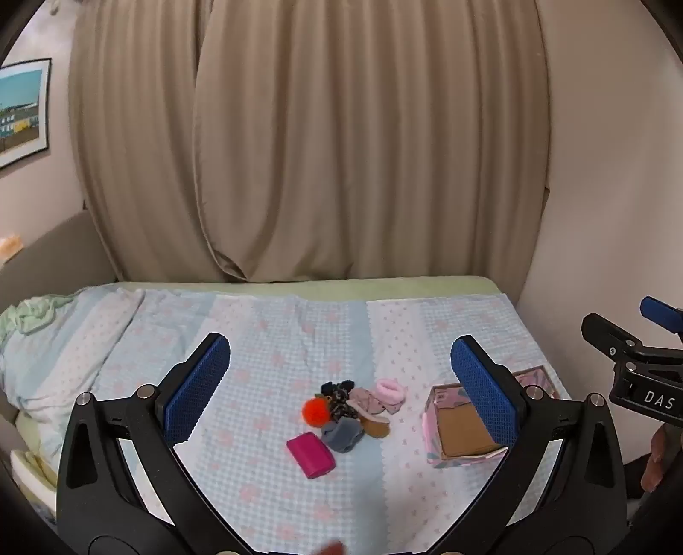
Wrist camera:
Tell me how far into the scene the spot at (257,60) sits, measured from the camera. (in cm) 62.8 centimeters
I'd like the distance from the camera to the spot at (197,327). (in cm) 81.7 centimeters
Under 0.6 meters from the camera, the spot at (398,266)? no
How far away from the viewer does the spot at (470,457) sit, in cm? 35.9 centimeters
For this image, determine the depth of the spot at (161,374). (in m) 0.622 meters
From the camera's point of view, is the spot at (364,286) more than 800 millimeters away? yes
